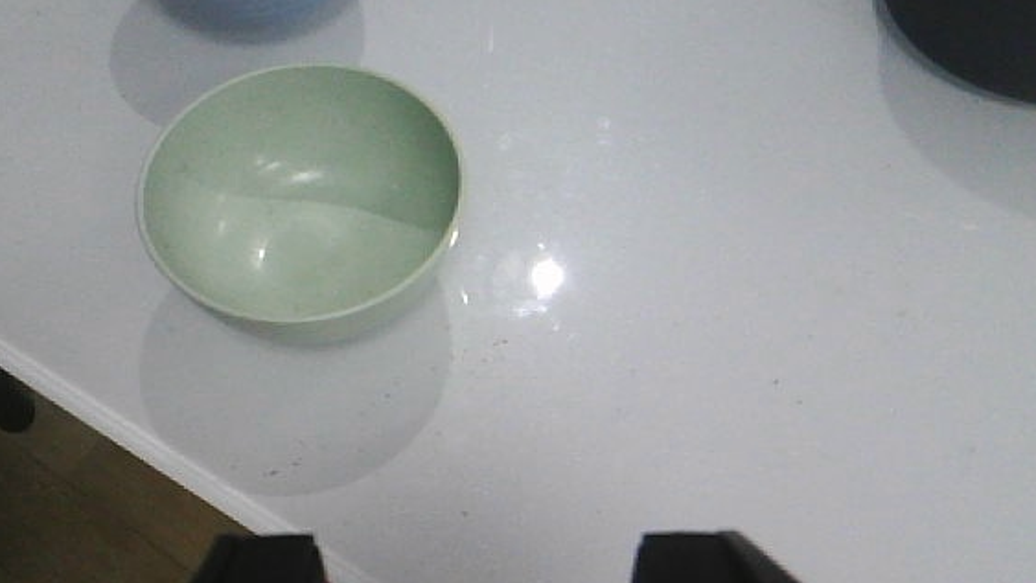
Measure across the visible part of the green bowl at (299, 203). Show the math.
Real size ≈ 13.1 cm
Edge pixels: (138, 195), (459, 195)
Size in the image = 459 - 138 = 321 px
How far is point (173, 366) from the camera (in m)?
0.399
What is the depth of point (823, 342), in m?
0.402
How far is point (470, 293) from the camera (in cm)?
41.5
